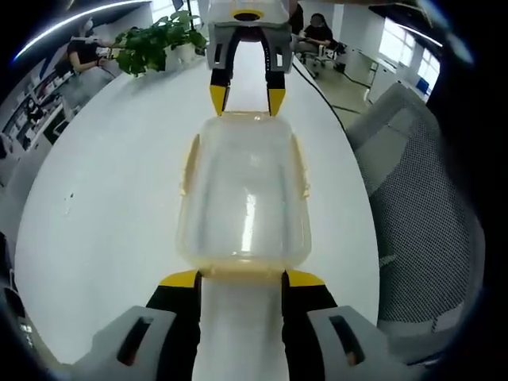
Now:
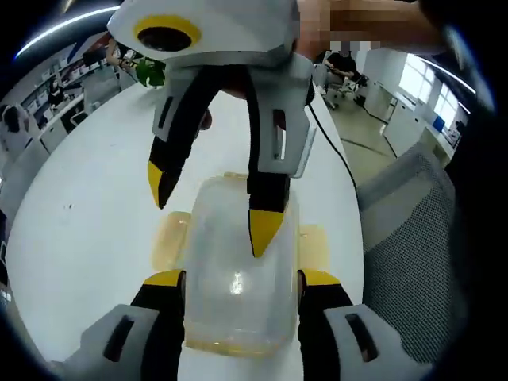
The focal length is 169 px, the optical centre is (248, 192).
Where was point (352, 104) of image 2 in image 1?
[333, 72]
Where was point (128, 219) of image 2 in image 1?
[133, 187]
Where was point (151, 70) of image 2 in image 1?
[131, 58]
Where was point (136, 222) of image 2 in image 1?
[141, 187]
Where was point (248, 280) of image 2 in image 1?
[261, 211]
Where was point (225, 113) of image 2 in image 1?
hidden
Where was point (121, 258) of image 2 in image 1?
[130, 225]
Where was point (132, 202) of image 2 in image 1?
[135, 171]
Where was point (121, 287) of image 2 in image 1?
[132, 255]
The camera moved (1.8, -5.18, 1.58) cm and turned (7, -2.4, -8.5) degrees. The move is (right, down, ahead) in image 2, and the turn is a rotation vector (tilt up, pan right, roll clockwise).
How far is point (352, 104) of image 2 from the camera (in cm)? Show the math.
In image 1: (333, 72)
Lens distortion: too large to triangulate
Estimated depth ≈ 289.0 cm
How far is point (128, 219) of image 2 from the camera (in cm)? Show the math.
In image 1: (133, 187)
Lens distortion: too large to triangulate
Estimated depth ≈ 22.3 cm
